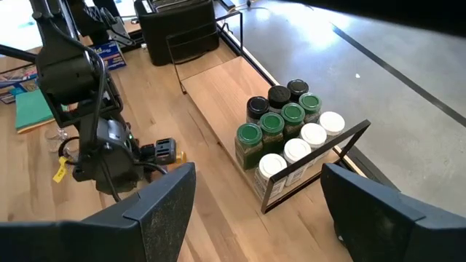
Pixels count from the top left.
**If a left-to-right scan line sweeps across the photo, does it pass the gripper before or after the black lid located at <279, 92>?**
before

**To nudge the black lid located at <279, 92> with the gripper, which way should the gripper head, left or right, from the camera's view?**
right

